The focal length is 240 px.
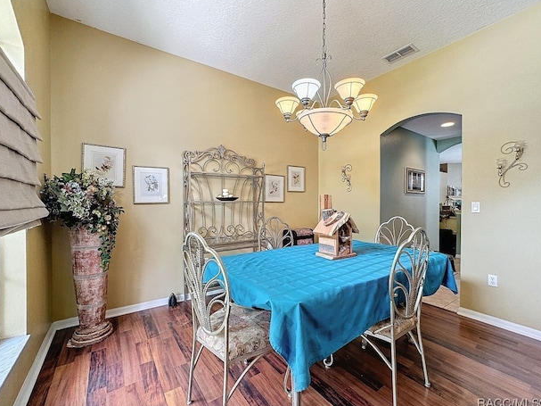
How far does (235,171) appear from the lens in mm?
3392

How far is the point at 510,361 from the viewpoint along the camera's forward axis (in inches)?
73.7

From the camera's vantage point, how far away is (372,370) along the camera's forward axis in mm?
1764

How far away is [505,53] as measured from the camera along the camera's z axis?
237 centimetres

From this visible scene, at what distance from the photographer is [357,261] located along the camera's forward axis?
1.84 meters

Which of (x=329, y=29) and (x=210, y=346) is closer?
(x=210, y=346)

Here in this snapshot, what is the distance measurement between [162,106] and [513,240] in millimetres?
3917

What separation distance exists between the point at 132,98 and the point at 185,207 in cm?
135

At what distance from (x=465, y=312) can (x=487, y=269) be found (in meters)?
0.52

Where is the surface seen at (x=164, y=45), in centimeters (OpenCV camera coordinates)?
(-122, -180, 273)

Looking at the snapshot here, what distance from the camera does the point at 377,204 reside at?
11.6 feet

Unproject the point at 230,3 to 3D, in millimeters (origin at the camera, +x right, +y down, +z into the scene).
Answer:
(-359, -1768, 2119)

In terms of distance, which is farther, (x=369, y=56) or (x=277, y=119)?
(x=277, y=119)

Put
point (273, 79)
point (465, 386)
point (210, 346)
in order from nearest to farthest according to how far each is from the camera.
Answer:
point (210, 346)
point (465, 386)
point (273, 79)

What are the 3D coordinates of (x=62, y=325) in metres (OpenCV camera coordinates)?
(-2.02, 1.18, 2.31)

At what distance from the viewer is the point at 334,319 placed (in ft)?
4.08

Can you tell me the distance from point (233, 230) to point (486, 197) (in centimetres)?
288

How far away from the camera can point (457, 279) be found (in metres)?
3.78

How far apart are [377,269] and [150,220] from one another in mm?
2408

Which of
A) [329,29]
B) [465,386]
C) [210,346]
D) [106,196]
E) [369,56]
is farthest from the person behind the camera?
[369,56]

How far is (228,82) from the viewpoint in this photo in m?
3.33

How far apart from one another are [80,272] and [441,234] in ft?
21.8

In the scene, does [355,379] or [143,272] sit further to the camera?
[143,272]
